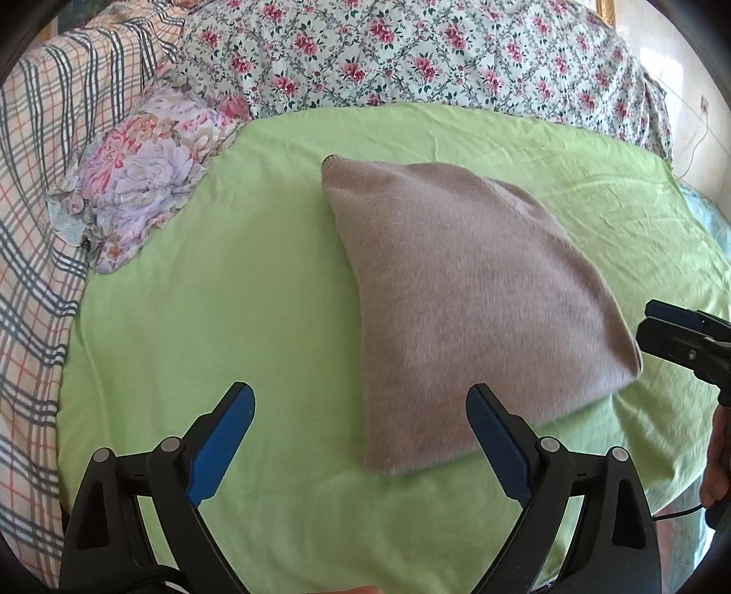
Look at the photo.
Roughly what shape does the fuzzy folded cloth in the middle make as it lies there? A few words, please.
Roughly triangular, with rounded corners
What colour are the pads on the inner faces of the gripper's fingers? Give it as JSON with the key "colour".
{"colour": "blue"}
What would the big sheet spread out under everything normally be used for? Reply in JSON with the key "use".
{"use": "covering a bed or mattress"}
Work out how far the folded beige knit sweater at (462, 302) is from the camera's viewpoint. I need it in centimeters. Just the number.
16.9
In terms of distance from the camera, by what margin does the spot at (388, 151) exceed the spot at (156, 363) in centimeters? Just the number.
19.0
